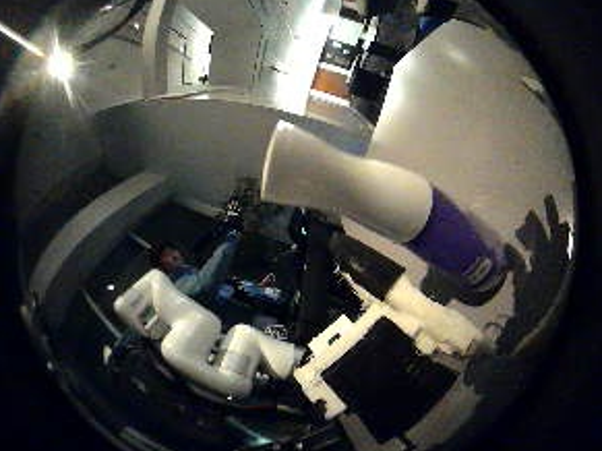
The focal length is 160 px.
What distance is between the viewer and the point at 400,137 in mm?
401

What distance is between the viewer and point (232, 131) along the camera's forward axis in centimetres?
168.2

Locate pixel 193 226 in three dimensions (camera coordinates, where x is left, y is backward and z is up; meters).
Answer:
(1.922, -2.445, -0.032)

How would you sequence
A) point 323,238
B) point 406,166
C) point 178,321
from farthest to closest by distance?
point 323,238
point 406,166
point 178,321

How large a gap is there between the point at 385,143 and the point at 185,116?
2.58m

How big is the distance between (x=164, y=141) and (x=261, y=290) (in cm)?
296.5

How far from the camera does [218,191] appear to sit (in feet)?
7.84

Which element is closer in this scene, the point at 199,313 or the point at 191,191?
the point at 199,313

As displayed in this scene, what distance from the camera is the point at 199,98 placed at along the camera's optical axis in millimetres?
1408

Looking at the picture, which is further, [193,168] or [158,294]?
[193,168]

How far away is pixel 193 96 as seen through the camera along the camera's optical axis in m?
1.52

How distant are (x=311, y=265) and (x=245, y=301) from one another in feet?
1.42

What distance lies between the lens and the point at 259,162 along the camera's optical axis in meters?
1.92

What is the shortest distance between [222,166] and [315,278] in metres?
2.18

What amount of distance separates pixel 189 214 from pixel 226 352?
10.374ft

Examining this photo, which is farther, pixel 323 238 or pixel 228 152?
pixel 228 152

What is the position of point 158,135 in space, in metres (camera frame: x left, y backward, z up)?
(2.470, -1.796, 1.561)

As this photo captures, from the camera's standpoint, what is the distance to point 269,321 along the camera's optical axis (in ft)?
2.72

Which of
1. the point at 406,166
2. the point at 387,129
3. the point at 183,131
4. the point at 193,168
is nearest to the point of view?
the point at 406,166

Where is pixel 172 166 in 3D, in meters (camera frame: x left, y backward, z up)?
(2.339, -2.205, 1.071)

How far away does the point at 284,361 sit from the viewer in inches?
10.80

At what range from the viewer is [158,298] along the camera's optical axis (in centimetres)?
24.0

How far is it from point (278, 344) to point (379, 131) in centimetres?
84.7
